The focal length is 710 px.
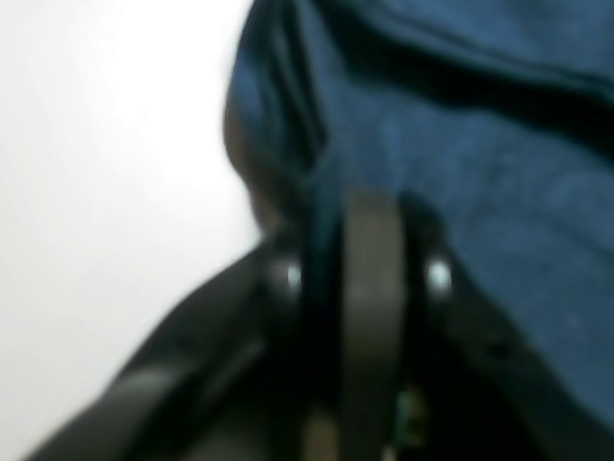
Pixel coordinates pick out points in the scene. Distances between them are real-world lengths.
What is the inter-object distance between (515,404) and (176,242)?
0.074 meters

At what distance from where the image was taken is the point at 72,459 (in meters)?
0.066

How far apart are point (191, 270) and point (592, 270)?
80mm

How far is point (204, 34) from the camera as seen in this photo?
5.55 inches

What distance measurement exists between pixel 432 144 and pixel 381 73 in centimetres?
1.7

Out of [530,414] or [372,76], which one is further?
[372,76]

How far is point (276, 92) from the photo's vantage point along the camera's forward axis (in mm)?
134

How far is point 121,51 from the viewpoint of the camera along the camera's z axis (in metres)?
0.137

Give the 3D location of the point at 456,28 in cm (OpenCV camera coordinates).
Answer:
(3.0, -4.0, 14.3)

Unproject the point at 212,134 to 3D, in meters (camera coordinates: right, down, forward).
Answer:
(-0.018, -0.018, 0.137)

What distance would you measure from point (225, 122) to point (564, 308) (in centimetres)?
7.6

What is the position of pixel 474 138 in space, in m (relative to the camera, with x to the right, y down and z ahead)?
(0.034, -0.018, 0.144)

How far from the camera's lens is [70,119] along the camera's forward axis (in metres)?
0.133

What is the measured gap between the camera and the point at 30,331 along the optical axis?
0.402 ft

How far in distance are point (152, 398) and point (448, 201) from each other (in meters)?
0.083

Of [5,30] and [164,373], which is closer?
[164,373]

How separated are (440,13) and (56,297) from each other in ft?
0.296

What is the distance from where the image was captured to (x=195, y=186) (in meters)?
0.133

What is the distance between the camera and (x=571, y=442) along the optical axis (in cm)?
6.9

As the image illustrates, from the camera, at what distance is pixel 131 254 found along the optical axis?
0.128m

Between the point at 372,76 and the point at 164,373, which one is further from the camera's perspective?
the point at 372,76
